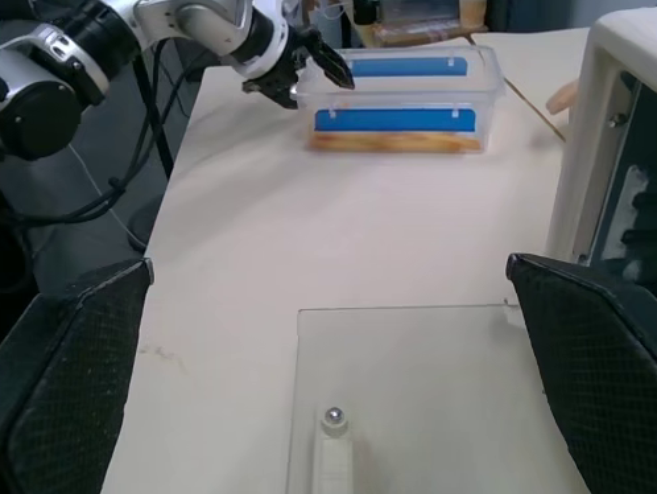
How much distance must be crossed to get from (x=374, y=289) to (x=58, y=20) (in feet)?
1.015

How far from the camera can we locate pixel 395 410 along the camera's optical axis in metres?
0.285

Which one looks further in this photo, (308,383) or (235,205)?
(235,205)

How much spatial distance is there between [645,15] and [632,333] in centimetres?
18.9

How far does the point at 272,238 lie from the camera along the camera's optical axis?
1.381 ft

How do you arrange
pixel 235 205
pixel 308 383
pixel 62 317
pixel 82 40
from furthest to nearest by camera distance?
pixel 235 205 → pixel 82 40 → pixel 308 383 → pixel 62 317

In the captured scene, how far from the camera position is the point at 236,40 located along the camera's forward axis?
0.421 metres

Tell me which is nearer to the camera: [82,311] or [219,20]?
[82,311]

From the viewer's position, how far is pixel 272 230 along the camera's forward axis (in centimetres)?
42.9

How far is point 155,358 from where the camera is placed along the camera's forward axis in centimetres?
33.3

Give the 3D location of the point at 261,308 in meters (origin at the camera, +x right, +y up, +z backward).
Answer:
(-0.046, -0.042, -0.359)

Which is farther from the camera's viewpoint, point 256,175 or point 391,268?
point 256,175

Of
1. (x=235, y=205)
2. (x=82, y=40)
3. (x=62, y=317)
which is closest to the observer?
(x=62, y=317)

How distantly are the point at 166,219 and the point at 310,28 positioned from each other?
0.223m

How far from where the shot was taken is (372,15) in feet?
3.541

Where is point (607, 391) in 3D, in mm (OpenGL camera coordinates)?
(38, -20, -73)

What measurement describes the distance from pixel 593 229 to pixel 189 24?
32.2cm

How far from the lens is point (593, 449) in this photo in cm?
7.7

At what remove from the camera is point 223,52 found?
1.420 ft

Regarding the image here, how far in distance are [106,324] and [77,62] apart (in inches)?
14.26

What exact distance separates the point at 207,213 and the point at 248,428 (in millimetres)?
223

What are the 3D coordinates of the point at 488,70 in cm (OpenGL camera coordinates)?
(16.3, 18.0, -52.9)

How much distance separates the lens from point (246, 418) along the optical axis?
11.45 inches
